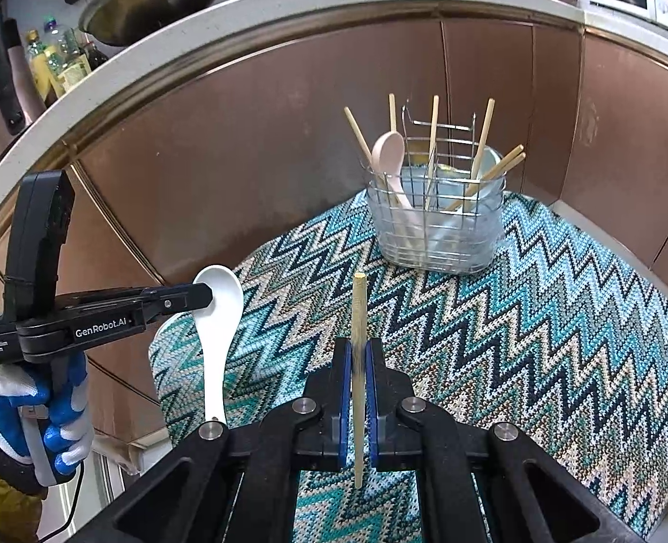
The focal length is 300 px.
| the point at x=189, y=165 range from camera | 343 mm. |
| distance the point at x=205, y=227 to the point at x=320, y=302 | 209 mm. |
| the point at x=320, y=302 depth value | 351 mm. |
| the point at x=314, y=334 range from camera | 324 mm. |
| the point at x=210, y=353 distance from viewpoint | 211 mm. |
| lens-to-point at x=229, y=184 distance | 386 mm. |
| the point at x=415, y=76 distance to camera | 390 mm. |
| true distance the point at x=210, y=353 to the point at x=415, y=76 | 468 mm. |
